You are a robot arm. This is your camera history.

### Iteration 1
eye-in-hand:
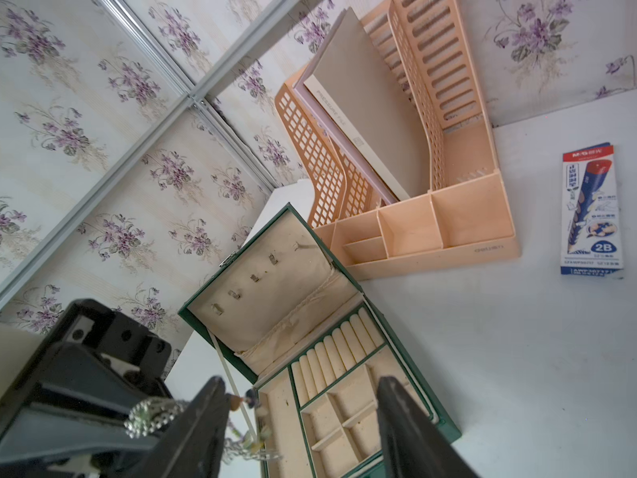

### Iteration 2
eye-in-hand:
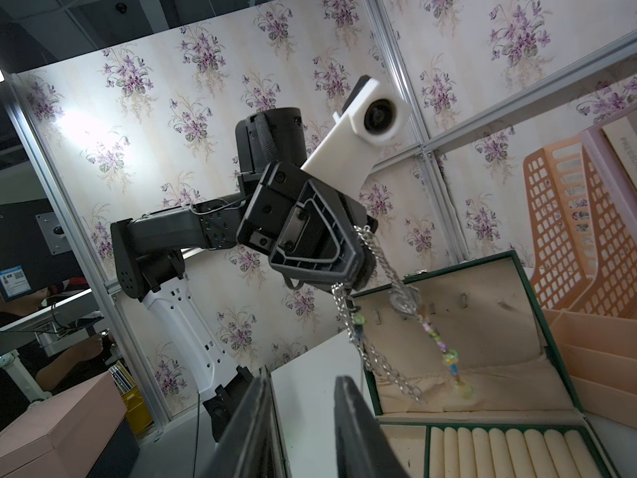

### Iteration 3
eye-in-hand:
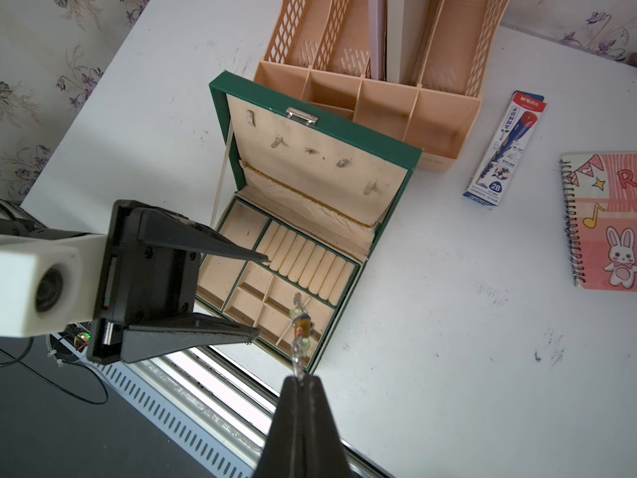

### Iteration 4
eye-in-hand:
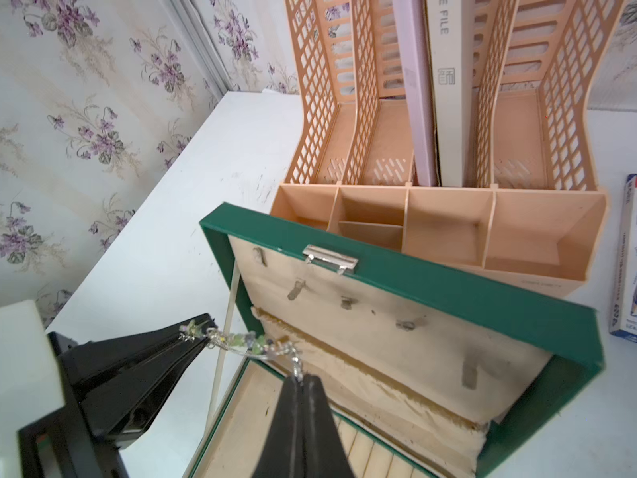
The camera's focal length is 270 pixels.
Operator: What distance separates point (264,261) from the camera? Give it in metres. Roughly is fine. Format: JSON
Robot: {"answer_m": 0.21}
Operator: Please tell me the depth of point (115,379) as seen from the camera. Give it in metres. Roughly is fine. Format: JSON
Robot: {"answer_m": 0.14}
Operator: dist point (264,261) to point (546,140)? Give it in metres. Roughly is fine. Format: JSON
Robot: {"answer_m": 0.41}
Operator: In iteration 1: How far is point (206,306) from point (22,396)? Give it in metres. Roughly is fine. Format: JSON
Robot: {"answer_m": 0.30}
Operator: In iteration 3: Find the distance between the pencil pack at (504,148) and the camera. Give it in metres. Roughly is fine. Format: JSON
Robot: {"answer_m": 0.44}
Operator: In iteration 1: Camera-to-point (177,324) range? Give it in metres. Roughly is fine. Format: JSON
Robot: {"answer_m": 0.76}
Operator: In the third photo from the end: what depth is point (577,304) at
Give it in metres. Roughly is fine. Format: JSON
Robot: {"answer_m": 0.41}
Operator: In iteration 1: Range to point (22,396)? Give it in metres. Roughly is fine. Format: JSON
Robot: {"answer_m": 0.12}
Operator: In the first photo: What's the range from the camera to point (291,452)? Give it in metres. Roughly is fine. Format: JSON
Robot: {"answer_m": 0.34}
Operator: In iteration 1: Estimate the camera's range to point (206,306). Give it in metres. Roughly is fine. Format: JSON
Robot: {"answer_m": 0.41}
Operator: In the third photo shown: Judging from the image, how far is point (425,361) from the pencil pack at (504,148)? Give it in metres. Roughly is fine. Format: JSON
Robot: {"answer_m": 0.33}
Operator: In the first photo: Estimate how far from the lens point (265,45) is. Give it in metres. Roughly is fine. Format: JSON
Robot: {"answer_m": 0.63}
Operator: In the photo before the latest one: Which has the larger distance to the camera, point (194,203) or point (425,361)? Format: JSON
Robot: {"answer": "point (194,203)"}
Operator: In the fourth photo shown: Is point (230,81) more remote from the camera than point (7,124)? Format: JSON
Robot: {"answer": true}
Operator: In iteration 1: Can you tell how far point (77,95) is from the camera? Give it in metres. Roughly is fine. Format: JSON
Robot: {"answer_m": 0.59}
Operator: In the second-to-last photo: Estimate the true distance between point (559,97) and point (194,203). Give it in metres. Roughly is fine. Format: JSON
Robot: {"answer_m": 0.64}
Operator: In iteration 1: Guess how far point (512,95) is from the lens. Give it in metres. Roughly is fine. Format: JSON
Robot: {"answer_m": 0.52}
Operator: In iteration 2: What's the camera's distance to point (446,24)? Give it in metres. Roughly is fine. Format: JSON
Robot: {"answer_m": 0.72}
